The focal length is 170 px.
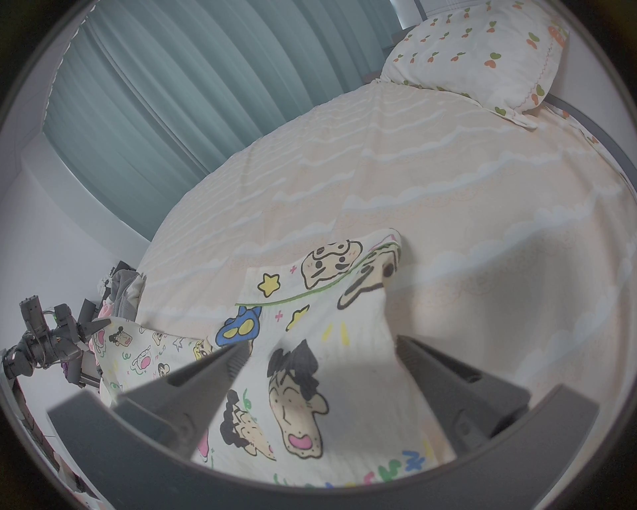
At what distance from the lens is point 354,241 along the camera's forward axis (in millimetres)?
127

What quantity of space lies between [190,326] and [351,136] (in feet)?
1.242

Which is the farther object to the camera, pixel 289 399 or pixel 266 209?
pixel 266 209

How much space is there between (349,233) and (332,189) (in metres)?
0.080

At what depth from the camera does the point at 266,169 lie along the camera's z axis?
1.194 ft

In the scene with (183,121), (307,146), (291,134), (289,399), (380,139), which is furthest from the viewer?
(183,121)

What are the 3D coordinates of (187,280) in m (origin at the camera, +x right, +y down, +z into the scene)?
(-0.227, 0.043, 0.253)

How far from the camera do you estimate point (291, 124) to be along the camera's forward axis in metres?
0.619

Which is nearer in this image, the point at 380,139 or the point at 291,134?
the point at 380,139

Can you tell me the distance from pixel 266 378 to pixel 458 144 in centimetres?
28.7

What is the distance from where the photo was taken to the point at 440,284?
9.2 cm

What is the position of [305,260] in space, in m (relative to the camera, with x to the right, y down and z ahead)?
(-0.010, 0.005, 0.143)

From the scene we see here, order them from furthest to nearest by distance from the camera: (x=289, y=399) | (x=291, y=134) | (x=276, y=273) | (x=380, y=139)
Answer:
(x=291, y=134), (x=380, y=139), (x=276, y=273), (x=289, y=399)

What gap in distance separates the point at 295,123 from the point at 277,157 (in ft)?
1.135

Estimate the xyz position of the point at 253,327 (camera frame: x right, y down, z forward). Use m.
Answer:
(-0.050, 0.057, 0.125)

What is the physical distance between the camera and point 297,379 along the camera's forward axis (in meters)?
0.065

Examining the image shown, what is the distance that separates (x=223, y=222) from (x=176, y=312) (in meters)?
0.181

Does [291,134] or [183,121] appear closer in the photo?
[291,134]

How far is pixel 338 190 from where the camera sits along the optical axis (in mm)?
188

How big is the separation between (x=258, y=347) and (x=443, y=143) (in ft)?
0.919

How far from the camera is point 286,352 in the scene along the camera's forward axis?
0.277 feet

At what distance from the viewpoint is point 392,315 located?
0.097 meters

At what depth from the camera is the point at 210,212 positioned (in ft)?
1.322
